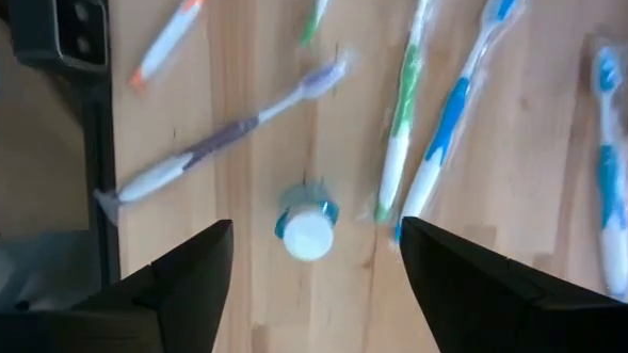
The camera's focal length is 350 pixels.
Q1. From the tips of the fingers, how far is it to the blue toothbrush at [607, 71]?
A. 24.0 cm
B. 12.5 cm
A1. A

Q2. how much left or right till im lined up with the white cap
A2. 0.3 cm left

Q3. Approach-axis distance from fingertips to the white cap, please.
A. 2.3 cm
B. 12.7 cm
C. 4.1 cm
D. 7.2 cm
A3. C

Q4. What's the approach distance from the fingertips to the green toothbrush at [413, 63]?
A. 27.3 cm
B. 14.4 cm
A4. B

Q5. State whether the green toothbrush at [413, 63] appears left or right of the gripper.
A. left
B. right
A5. B

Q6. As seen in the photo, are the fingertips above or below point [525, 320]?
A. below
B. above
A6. B

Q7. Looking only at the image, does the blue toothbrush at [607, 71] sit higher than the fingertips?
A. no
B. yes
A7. B

